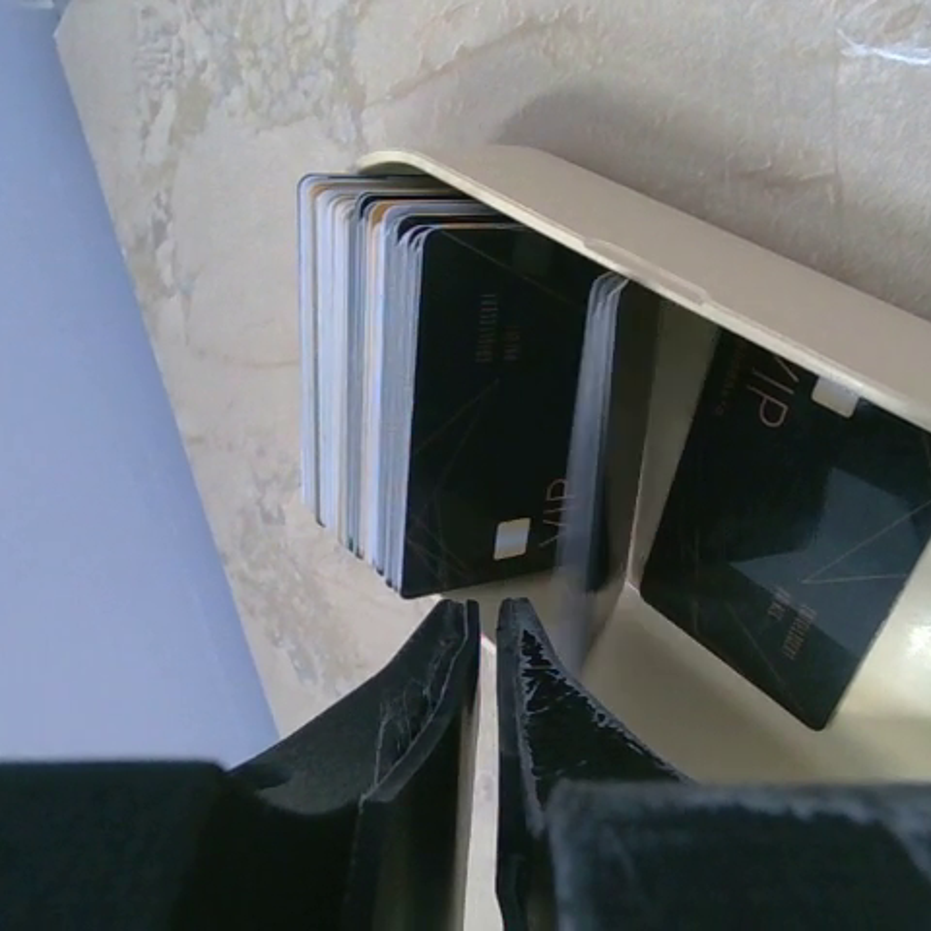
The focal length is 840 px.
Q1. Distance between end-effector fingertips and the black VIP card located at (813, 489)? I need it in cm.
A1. 7.2 centimetres.

